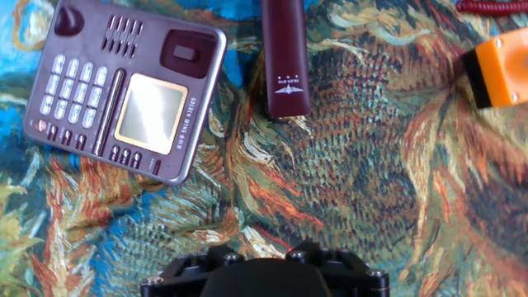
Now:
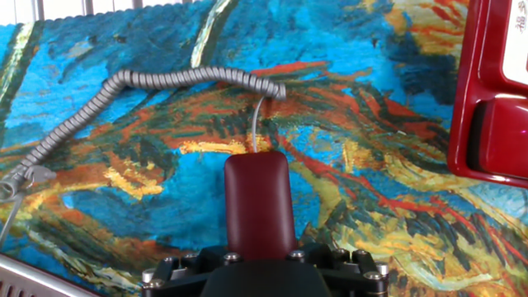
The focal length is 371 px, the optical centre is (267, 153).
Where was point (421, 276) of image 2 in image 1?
[384, 35]
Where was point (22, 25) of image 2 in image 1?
out of view
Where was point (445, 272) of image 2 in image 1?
[399, 32]
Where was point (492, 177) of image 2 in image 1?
out of view
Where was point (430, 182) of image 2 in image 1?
out of view
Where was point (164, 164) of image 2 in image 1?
out of view
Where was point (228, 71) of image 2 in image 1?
out of view
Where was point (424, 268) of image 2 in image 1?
[386, 30]
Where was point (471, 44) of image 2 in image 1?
out of view
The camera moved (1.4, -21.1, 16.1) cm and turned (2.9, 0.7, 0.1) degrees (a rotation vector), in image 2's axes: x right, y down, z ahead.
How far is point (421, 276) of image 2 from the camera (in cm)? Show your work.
Match in image 1: (384, 35)
Lens distortion: small
Without the rotation = (384, 35) rotated by (-2.9, -0.7, -0.1) degrees = (377, 56)
Disparity in y = 56 − 276 = -220 px
Pixels from centre = 56 − 153 = -97 px
Depth = (focal length × move down − pixels from centre × move ahead) ÷ disparity = (371 × (-21.1) − (-97) × 16.1) ÷ (-220) = (-7828.1 − (-1561.7)) ÷ (-220) = -6266.4 ÷ (-220) = 28.5 cm
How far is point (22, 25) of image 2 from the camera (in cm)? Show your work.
Match in image 1: out of view, so can't triangulate
Depth by eye ≈ 29.6 cm
